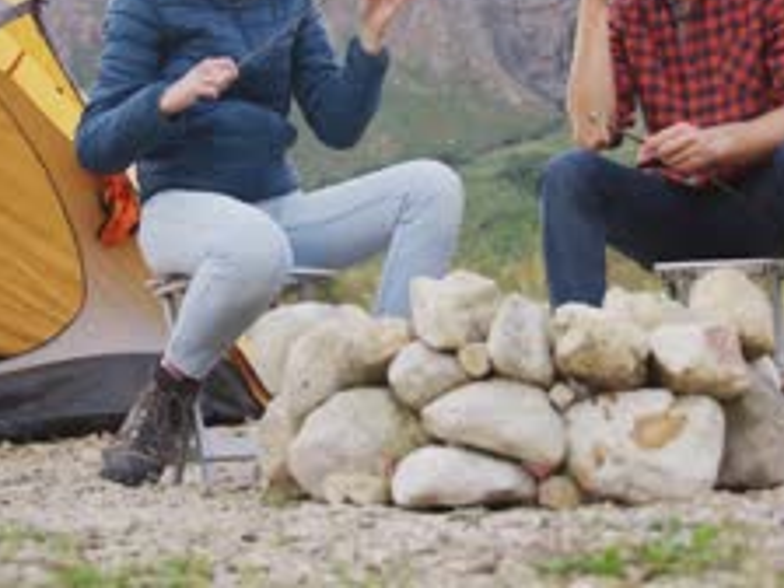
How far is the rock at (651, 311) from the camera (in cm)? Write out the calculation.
Edges: (602, 304), (690, 314)
Real size ≈ 22.0 cm
Size in the image = √((690 - 602)² + (314 - 304)²) = 89 px
Focal length ≈ 1900 px
Distance = focal length × real size / size in the image = 1900 × 22.0 / 89 = 469.7 cm
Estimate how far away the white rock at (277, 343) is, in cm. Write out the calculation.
Edges: (332, 304), (268, 392)
Real size ≈ 33.5 cm
Size in the image = √((332 - 268)² + (392 - 304)²) = 109 px
Distance = focal length × real size / size in the image = 1900 × 33.5 / 109 = 583.9 cm
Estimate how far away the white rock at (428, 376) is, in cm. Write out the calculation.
Edges: (392, 394), (454, 355)
Real size ≈ 17.7 cm
Size in the image = √((454 - 392)² + (394 - 355)²) = 73 px
Distance = focal length × real size / size in the image = 1900 × 17.7 / 73 = 460.7 cm
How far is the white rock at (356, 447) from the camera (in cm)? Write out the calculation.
Edges: (303, 491), (395, 400)
Real size ≈ 31.8 cm
Size in the image = √((395 - 303)² + (491 - 400)²) = 129 px
Distance = focal length × real size / size in the image = 1900 × 31.8 / 129 = 468.4 cm
